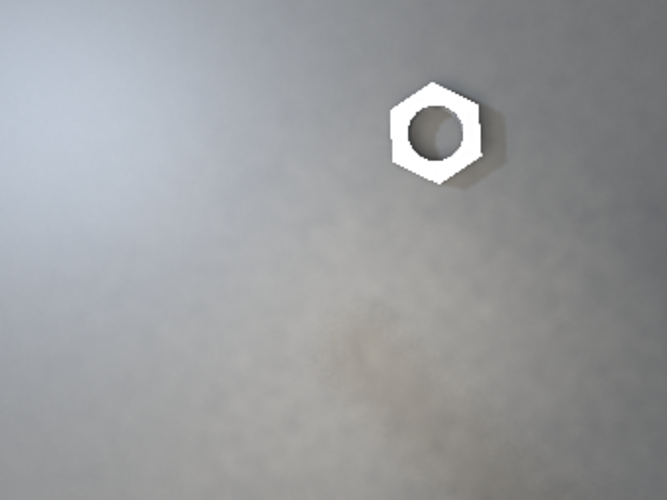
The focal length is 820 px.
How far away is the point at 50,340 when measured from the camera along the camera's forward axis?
0.663 feet

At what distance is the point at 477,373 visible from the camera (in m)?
0.189

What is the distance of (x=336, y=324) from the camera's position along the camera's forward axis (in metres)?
0.193

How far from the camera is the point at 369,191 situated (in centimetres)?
19.0

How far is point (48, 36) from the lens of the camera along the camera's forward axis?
0.649 feet

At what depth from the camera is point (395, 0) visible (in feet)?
0.611

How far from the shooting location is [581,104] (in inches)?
7.16

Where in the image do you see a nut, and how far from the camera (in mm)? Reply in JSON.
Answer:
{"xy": [434, 102], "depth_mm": 176}

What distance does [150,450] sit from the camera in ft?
0.658
